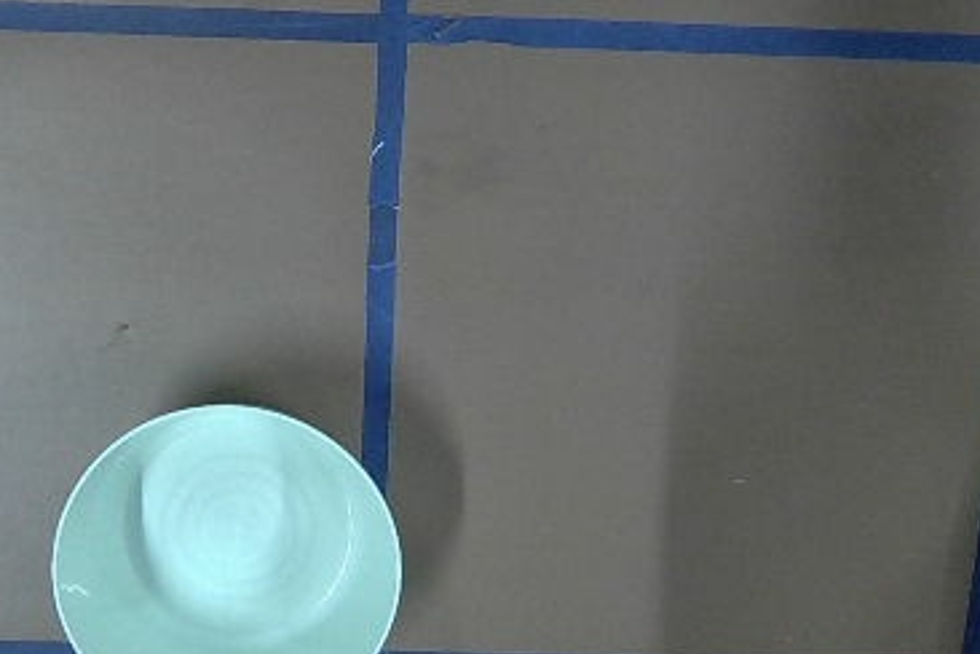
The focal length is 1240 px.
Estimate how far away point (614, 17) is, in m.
0.428
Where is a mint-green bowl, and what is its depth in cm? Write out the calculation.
Pixel: (223, 566)
Endpoints: (52, 569), (402, 569)
Size in the image = 402 - 52 = 350 px
True size: about 12.0 cm
Depth = focal length * true size / size in the image = 1240 * 12.0 / 350 = 42.5 cm
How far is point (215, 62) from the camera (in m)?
0.429
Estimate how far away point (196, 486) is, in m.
0.457
